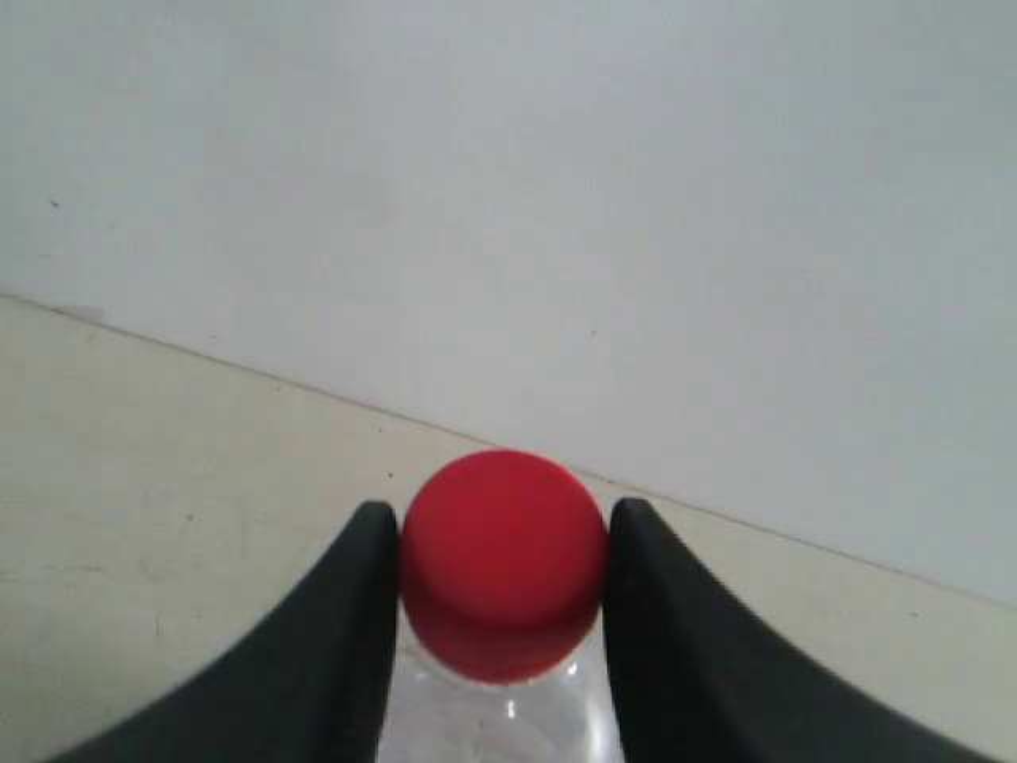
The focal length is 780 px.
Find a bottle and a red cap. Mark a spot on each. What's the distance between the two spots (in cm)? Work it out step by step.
Bottle: at (525, 507), depth ≈ 11.2 cm
Red cap: at (502, 531), depth ≈ 11.0 cm
Offset in the image plane ≈ 0.4 cm
Depth offset = 11.2 - 11.0 = 0.2 cm
Total distance = √(offset in the image plane² + depth offset²) = √(0.4² + 0.2²) = 0.4 cm
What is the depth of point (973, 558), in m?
0.44
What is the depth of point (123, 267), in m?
0.33
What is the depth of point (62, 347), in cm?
34.7
